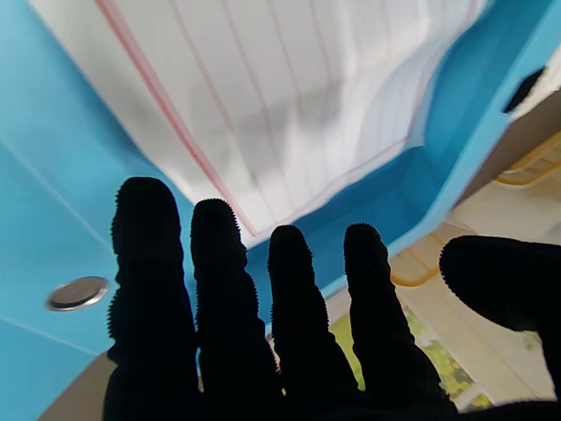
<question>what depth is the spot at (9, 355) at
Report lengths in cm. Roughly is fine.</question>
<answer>18</answer>
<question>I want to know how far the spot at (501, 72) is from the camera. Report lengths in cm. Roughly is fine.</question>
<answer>14</answer>
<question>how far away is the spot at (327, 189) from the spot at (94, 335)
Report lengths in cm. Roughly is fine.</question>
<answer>18</answer>
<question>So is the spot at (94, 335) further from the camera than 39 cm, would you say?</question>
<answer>No</answer>
